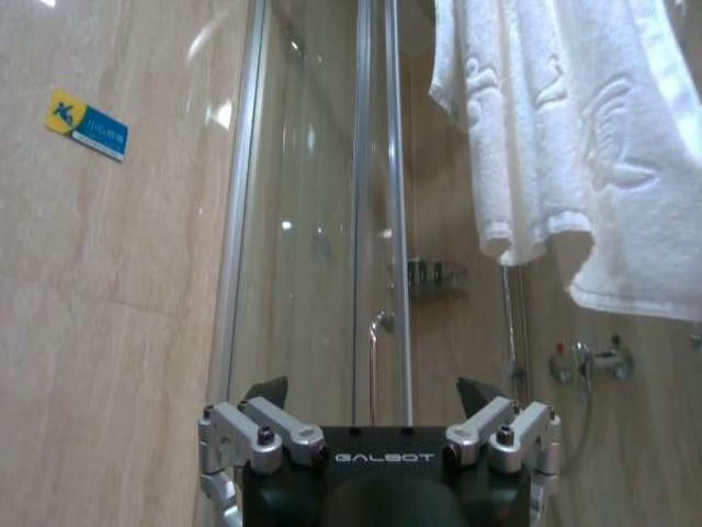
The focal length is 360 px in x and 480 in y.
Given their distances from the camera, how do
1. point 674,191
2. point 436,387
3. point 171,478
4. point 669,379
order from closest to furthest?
point 674,191 < point 171,478 < point 669,379 < point 436,387

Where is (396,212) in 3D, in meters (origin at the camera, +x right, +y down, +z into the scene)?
(0.067, -0.068, 0.564)

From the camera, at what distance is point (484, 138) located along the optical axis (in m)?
0.433

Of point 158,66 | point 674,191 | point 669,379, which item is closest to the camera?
point 674,191

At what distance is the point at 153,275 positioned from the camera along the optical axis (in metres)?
0.708

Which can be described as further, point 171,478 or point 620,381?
point 620,381

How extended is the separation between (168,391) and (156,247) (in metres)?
0.218

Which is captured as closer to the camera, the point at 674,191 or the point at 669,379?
the point at 674,191

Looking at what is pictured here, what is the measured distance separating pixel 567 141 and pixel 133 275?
733mm

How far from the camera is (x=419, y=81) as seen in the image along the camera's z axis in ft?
5.508

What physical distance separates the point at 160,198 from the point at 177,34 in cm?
31.2

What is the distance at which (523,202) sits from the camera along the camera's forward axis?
16.32 inches

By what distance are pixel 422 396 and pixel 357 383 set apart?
0.928 metres

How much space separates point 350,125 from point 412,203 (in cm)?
93.3

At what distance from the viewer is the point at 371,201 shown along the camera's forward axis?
0.586 metres

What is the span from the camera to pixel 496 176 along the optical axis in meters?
0.418

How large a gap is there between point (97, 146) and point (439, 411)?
3.906 feet

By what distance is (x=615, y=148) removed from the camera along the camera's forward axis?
0.436 meters

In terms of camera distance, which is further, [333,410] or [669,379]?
[669,379]

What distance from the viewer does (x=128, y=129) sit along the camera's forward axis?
0.717m

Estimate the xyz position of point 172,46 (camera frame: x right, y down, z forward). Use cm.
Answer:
(-41.8, -38.6, 81.7)

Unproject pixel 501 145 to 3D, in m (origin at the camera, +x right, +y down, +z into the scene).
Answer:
(0.177, -0.112, 0.426)

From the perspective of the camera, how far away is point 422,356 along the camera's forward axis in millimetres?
1400
